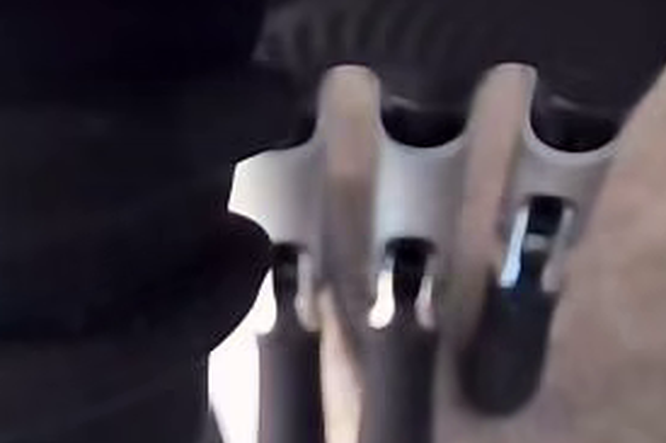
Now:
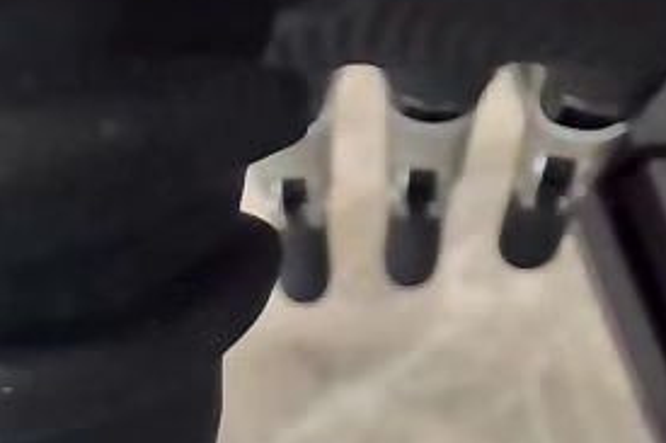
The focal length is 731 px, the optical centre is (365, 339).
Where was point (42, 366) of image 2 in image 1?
on the gripper
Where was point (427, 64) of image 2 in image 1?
on the gripper
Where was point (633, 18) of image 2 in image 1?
on the gripper
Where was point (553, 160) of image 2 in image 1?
on the gripper
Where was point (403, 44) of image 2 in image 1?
on the gripper
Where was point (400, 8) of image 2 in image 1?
on the gripper
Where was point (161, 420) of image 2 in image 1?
on the gripper
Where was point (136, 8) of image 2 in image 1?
on the gripper
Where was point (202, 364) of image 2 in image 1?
on the gripper
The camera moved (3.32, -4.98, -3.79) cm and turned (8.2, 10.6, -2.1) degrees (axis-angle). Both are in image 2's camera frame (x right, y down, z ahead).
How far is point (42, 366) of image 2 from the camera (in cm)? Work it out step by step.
Same point in image 1: it moves with the camera, so can't triangulate
Depth ≈ 5.2 cm
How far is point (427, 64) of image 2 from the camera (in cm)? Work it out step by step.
Same point in image 1: it moves with the camera, so can't triangulate
Depth ≈ 9.6 cm
